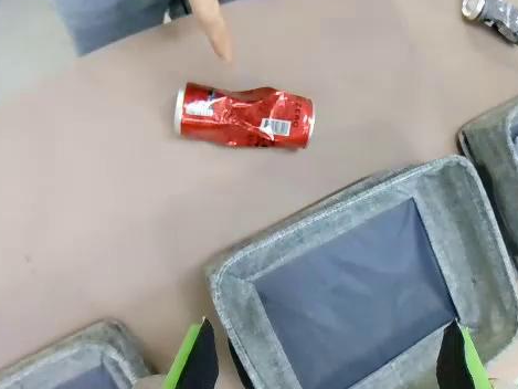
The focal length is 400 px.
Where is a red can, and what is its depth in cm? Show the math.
Pixel: (262, 116)
Endpoints: (242, 145), (246, 90)
Apparent size = √((246 − 242)² + (145 − 90)²) = 55 px
Actual size ≈ 5.5 cm
Distance from the camera = focal length × actual size ÷ apparent size = 400 × 5.5 ÷ 55 = 40.0 cm
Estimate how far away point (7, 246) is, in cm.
31.2
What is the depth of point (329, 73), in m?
0.464
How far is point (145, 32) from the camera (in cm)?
37.4
